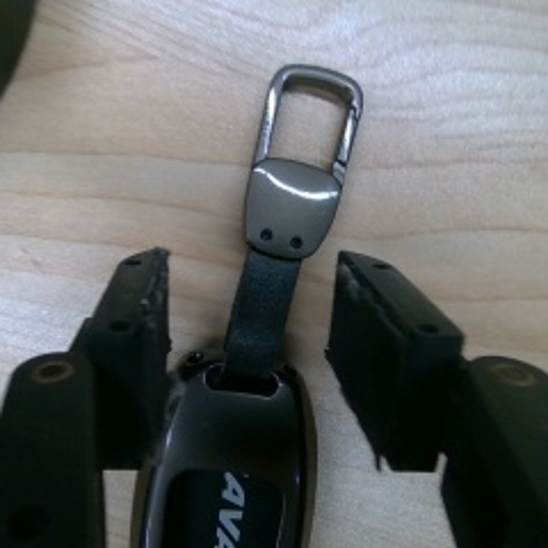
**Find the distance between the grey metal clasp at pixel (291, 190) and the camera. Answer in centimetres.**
Roughly 9.3 centimetres

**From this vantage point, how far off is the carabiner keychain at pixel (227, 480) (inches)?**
Roughly 3.5 inches

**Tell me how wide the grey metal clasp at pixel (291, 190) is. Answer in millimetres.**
Roughly 21 millimetres

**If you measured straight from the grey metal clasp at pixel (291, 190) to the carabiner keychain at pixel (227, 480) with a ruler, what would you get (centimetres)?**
Roughly 5.4 centimetres

